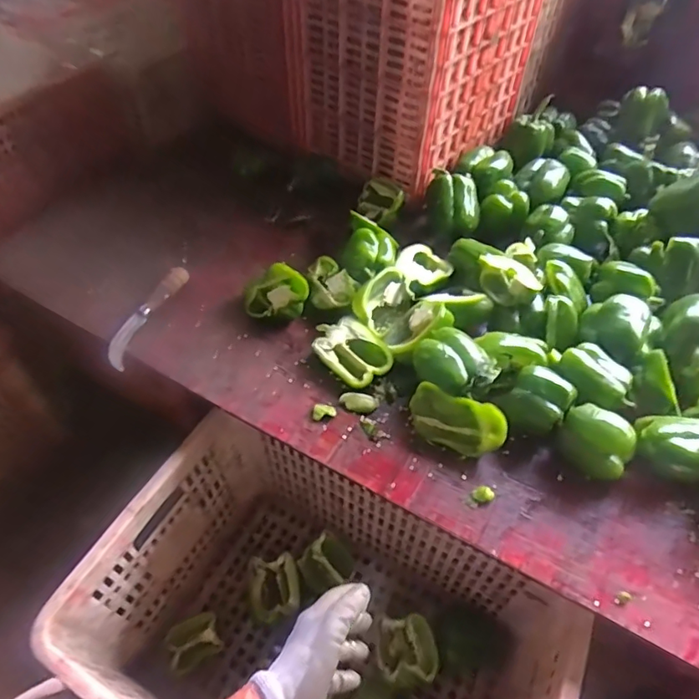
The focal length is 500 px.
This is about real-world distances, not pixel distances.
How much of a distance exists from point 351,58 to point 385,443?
733mm

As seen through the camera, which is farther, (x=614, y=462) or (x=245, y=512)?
(x=245, y=512)

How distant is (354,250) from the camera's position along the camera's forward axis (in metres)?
0.823

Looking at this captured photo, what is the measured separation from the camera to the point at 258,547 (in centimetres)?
96.6

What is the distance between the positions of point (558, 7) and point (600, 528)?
120.8cm

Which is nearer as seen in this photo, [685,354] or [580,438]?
[580,438]

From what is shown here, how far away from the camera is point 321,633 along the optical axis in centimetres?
42.0

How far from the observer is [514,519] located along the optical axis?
56.2cm

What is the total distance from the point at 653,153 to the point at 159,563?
1.302 metres

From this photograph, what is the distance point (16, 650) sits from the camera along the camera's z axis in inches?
46.08

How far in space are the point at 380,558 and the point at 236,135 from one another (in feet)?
3.242

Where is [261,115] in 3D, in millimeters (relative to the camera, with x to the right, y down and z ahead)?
(-209, -553, 1190)

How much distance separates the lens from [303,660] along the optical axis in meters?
0.399

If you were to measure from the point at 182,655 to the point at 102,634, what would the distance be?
0.497 feet

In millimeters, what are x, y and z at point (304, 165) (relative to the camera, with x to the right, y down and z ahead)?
(-93, -385, 1050)

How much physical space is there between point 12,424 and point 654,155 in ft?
5.594

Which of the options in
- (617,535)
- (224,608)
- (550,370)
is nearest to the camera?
(617,535)

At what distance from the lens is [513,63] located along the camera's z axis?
3.394ft

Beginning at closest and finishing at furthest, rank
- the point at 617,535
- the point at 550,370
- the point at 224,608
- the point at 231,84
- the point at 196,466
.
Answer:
the point at 617,535 → the point at 550,370 → the point at 196,466 → the point at 224,608 → the point at 231,84

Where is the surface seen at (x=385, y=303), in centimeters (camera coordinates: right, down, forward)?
(5.5, -7.1, 77.1)

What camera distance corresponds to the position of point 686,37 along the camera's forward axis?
1.166m

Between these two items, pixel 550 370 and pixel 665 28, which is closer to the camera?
pixel 550 370

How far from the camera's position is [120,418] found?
1629 mm
